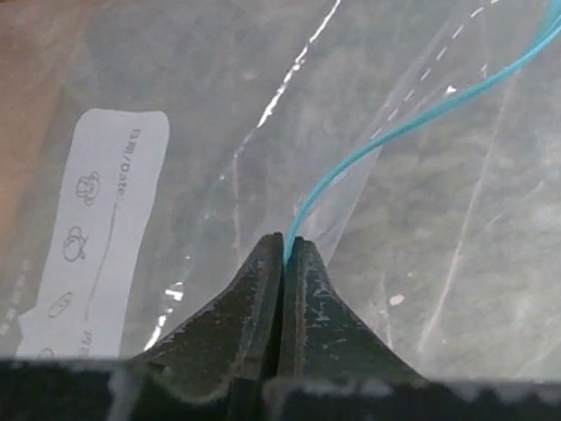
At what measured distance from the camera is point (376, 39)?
36.3cm

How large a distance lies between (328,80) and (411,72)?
0.160 ft

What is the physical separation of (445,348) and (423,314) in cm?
2.4

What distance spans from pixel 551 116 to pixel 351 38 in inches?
4.84

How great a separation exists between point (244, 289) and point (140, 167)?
9.51 inches

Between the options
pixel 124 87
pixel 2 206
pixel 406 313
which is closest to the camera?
pixel 2 206

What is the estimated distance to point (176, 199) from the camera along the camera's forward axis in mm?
344

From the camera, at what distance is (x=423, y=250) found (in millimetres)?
352

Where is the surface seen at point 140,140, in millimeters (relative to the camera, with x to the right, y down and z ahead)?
(-71, -36, 337)

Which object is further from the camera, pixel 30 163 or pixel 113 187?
pixel 113 187

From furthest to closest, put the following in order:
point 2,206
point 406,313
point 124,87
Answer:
1. point 406,313
2. point 124,87
3. point 2,206

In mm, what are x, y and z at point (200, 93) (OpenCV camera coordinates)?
(-41, -62, 342)

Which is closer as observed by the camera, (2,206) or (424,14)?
(2,206)

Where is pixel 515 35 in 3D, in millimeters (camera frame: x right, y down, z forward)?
(136, -101, 362)

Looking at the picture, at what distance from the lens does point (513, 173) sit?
14.15 inches

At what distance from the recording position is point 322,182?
0.355 meters

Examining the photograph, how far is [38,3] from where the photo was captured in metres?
0.288

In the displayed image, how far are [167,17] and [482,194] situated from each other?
19.4 centimetres

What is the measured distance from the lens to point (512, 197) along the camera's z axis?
36.0cm

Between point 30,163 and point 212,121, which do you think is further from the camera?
point 212,121

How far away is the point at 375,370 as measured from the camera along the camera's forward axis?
0.077 m

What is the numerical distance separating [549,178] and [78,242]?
26.0cm

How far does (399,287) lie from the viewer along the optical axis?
35.1 centimetres
